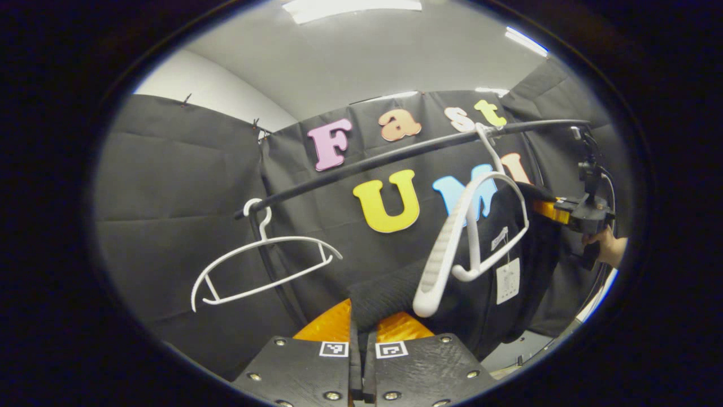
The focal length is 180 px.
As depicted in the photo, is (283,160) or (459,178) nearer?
(459,178)

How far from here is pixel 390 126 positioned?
0.972 metres

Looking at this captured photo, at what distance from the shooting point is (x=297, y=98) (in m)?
1.990

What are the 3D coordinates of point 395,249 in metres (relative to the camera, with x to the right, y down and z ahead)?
(0.160, 0.228, 0.800)

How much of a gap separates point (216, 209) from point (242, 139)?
62.3 cm

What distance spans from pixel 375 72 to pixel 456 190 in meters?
2.044

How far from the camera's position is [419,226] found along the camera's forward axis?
0.791m

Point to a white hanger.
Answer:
(452, 243)

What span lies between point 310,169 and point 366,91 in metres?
1.910

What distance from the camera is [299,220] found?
3.195 feet

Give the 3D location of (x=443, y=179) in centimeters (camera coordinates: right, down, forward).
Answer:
(40.3, -14.6, 80.6)

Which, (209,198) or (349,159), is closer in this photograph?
(209,198)

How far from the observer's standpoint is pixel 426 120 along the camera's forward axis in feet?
2.971

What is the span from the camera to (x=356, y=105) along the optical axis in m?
1.043

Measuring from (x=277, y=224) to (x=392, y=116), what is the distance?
1025mm

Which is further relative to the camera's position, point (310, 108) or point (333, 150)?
point (310, 108)

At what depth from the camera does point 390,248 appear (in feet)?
2.649

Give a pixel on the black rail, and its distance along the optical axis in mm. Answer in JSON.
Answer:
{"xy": [367, 164], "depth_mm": 245}

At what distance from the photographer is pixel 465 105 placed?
840mm
